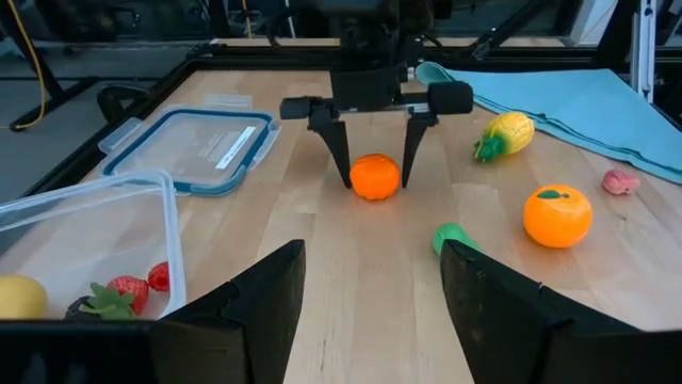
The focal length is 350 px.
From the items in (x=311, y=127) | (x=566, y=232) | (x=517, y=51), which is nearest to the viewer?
(x=566, y=232)

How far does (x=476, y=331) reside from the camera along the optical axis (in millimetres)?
82

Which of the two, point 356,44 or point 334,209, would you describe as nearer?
point 356,44

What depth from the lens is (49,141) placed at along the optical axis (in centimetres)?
204.1

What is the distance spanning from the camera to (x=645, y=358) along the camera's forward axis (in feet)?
0.14

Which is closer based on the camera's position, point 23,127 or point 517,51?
point 517,51

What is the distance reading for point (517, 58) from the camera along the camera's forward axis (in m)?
0.59

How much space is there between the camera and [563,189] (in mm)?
292

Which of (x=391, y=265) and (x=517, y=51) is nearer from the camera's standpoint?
(x=391, y=265)

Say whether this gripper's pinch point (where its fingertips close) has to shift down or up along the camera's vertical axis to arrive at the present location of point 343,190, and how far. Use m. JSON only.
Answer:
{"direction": "up", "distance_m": 0.025}

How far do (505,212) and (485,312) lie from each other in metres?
0.29

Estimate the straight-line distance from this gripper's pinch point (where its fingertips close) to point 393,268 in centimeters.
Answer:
19.4

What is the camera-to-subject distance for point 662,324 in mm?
250

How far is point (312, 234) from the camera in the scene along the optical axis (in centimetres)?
32.7

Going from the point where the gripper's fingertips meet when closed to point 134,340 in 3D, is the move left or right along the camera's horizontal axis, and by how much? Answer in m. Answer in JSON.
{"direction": "left", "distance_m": 0.032}

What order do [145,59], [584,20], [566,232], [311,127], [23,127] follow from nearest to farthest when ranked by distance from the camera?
1. [566,232]
2. [311,127]
3. [23,127]
4. [584,20]
5. [145,59]

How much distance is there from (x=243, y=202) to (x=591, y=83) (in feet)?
1.78

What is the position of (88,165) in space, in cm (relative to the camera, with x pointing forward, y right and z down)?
(41.1, -30.7, -3.6)

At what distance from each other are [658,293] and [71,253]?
1.647 ft

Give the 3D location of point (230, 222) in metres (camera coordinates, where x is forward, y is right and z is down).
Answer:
(0.342, -0.113, 0.027)

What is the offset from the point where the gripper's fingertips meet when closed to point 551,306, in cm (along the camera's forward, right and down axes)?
(-4.5, 2.9, 0.2)

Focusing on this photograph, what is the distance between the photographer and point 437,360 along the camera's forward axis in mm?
236

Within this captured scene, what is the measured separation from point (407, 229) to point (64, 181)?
37.9 centimetres

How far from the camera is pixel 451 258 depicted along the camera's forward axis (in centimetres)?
9.6

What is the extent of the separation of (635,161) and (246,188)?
442mm

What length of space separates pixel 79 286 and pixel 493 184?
1.333ft

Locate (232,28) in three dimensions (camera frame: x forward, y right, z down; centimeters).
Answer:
(226.1, -73.5, -110.2)
